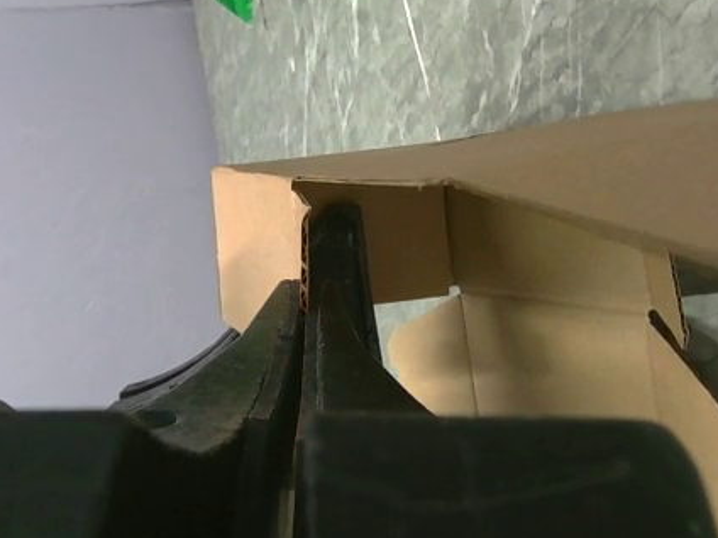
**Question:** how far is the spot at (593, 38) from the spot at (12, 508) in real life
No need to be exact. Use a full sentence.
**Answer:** The estimated distance from the spot at (593, 38) to the spot at (12, 508) is 22 cm.

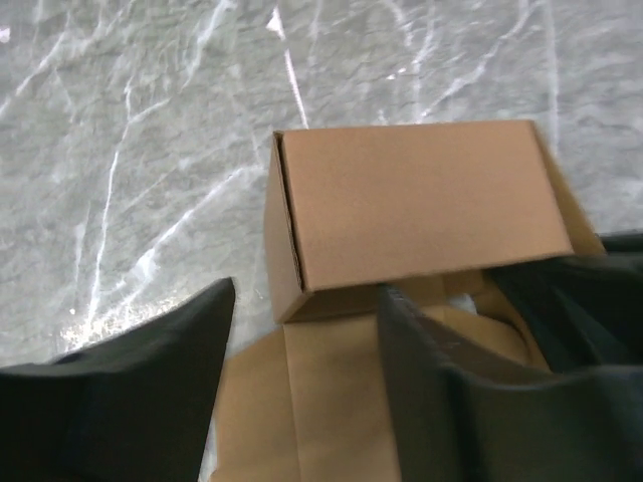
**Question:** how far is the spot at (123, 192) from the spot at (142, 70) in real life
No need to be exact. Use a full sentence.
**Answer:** The estimated distance from the spot at (123, 192) to the spot at (142, 70) is 9 cm.

